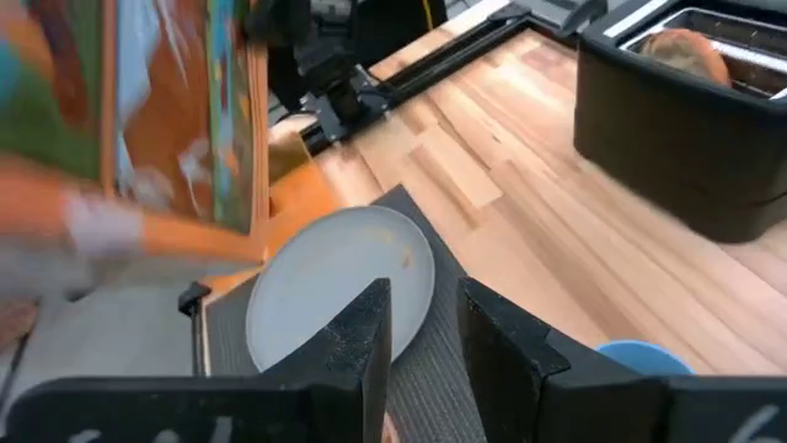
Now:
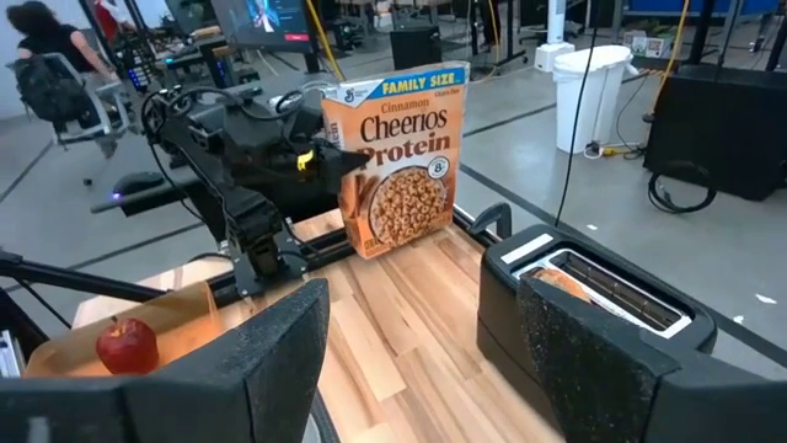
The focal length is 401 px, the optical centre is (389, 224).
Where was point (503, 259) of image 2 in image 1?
[606, 33]
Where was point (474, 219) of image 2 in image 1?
[560, 23]
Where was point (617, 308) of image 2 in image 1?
[759, 57]
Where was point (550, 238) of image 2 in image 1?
[663, 1]
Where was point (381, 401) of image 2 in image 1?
[480, 208]
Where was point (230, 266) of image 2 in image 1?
[314, 118]
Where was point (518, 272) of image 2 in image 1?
[626, 44]
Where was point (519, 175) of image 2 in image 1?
out of view
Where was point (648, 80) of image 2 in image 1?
out of view
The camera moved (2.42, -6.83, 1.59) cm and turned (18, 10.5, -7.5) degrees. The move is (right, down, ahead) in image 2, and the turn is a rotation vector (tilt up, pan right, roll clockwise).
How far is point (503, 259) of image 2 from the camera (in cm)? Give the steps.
Same point in image 1: (606, 33)
Lens distortion: small
With the camera's turn undone = (606, 33) rotated by (-18, -10.5, 7.5) degrees = (518, 200)
Shift in y = 200 − 259 = -59 px
Pixels from centre = 200 − 224 = -24 px
Depth = (focal length × move down − pixels from centre × move ahead) ÷ shift = (401 × (-6.83) − (-24) × 1.59) ÷ (-59) = (-2738.83 − (-38.16)) ÷ (-59) = -2700.67 ÷ (-59) = 45.8 cm
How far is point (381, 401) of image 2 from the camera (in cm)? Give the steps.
Same point in image 1: (480, 208)
Lens distortion: small
With the camera's turn undone = (480, 208) rotated by (-18, -10.5, 7.5) degrees = (400, 343)
Shift in y = 343 − 401 = -58 px
Pixels from centre = 343 − 224 = 119 px
Depth = (focal length × move down − pixels from centre × move ahead) ÷ shift = (401 × (-6.83) − 119 × 1.59) ÷ (-58) = (-2738.83 − 189.21) ÷ (-58) = -2928.04 ÷ (-58) = 50.5 cm
